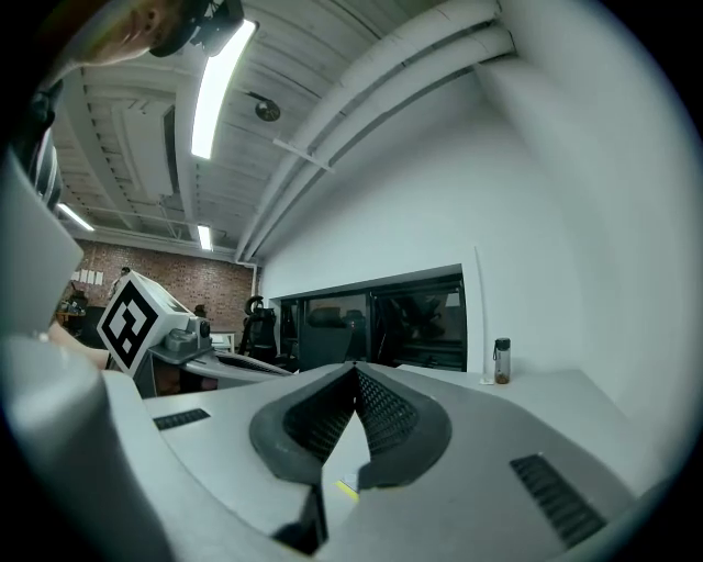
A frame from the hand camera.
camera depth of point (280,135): 0.991 m
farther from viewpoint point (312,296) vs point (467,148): point (312,296)
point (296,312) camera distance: 2.945 m
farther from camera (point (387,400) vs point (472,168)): point (472,168)
